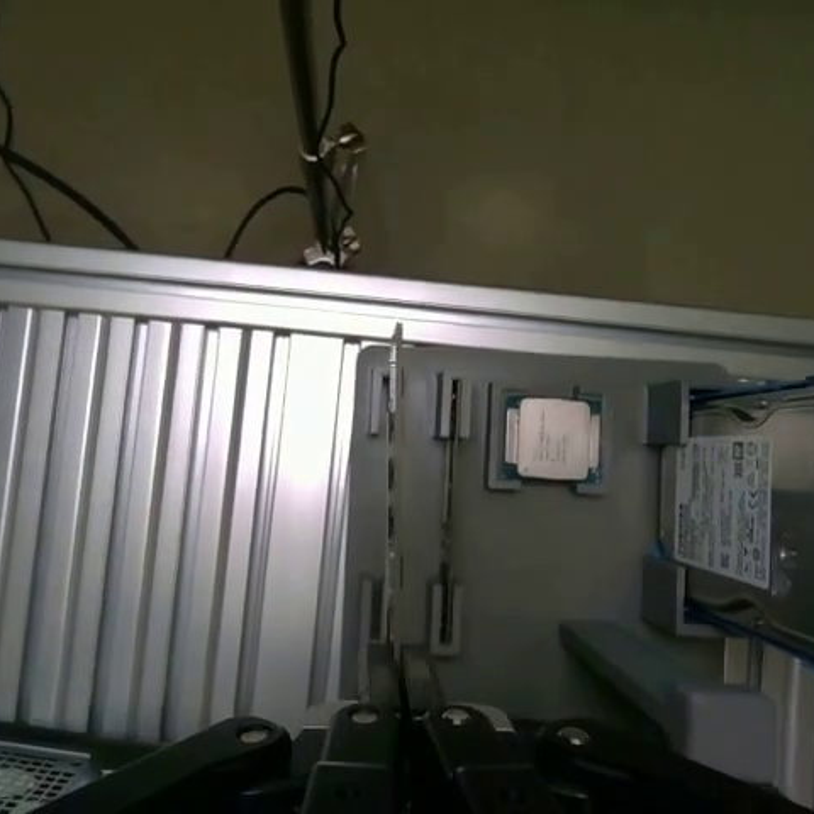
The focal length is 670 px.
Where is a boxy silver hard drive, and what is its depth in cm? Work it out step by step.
Position in the image: (758, 509)
Edge pixels: (774, 392), (774, 641)
Span in pixels = 641 − 392 = 249 px
Physical span ≈ 9.9 cm
Depth = focal length × physical span / span in pixels = 670 × 9.9 / 249 = 26.6 cm
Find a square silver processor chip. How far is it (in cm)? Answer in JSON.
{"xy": [548, 438], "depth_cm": 35.0}
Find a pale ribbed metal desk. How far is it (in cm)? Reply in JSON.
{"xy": [126, 509], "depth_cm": 37.2}
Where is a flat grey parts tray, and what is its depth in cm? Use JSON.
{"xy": [565, 575], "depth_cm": 35.8}
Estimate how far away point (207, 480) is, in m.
0.371
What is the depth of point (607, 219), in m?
1.245
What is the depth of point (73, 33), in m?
1.259
